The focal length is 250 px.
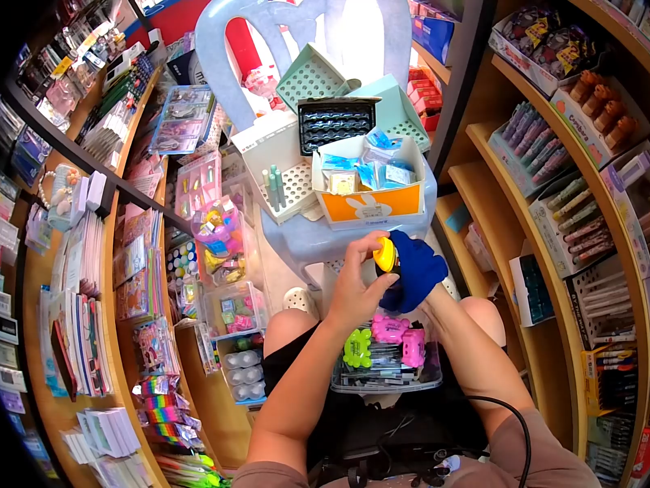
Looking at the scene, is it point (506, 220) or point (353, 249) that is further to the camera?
point (506, 220)

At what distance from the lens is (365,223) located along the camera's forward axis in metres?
0.45

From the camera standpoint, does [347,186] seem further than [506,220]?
No

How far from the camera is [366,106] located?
0.43 m

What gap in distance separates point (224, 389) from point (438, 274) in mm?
872

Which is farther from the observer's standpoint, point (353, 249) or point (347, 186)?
point (347, 186)

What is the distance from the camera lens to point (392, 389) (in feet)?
1.15

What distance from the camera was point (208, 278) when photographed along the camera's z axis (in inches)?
33.49

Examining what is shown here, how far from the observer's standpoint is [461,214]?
30.69 inches

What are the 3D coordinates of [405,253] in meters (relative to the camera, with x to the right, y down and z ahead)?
(0.105, 0.013, 0.316)

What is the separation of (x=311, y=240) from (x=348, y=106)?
10.73 inches

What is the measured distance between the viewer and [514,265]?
0.47 meters

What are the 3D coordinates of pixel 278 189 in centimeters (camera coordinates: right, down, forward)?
(-8.2, -9.6, 42.7)

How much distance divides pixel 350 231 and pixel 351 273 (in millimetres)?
167

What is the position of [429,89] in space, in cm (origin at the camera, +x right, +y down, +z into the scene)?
(31.2, -48.7, 62.2)

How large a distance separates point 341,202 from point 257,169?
189 millimetres

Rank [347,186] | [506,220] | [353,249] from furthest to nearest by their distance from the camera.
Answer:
[506,220]
[347,186]
[353,249]

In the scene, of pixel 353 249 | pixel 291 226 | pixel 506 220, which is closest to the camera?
pixel 353 249

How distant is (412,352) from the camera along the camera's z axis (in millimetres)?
390

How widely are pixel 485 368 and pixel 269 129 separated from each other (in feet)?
1.73

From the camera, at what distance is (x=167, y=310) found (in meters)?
0.58

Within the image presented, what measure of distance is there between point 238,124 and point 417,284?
1.580 ft

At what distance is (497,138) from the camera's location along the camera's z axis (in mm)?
394
